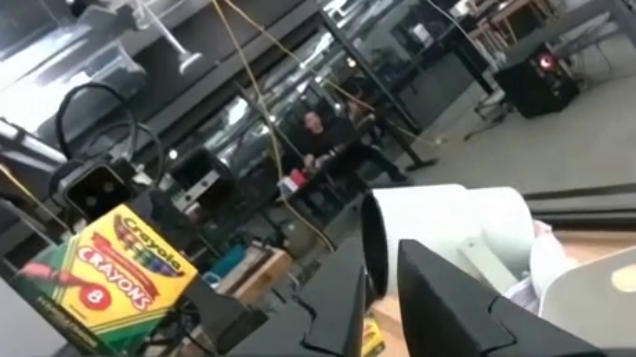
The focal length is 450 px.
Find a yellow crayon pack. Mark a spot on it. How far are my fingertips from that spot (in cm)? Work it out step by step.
Where the fingertips would meet: at (389, 263), depth ≈ 10.9 cm
Yellow crayon pack: at (105, 281), depth ≈ 26.7 cm
Forward = object depth − fingertip depth = 26.7 − 10.9 = 15.8 cm
Right of the fingertips ≈ -15.4 cm
Down from the fingertips ≈ 3.8 cm
Straight-line distance = √(forward² + right² + down²) = √(15.8² + (-15.4)² + 3.8²) = 22.4 cm
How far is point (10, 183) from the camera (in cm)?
321.6
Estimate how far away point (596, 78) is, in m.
3.372
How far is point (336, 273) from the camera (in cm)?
8.5
